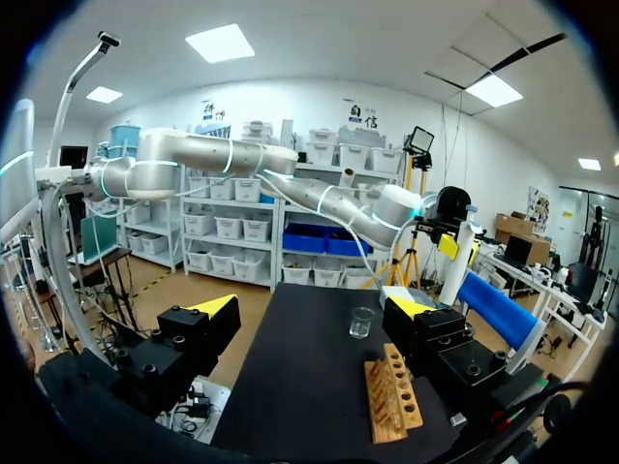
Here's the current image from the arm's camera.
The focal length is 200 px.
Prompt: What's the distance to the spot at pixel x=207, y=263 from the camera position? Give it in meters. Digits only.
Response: 2.12

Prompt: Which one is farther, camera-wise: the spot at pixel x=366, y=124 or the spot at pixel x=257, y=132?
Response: spot at pixel x=366, y=124

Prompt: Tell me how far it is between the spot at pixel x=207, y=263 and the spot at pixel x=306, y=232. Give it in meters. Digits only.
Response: 1.21

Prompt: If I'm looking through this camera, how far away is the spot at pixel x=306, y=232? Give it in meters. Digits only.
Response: 2.34

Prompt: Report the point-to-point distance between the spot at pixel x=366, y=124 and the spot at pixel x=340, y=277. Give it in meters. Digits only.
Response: 1.85

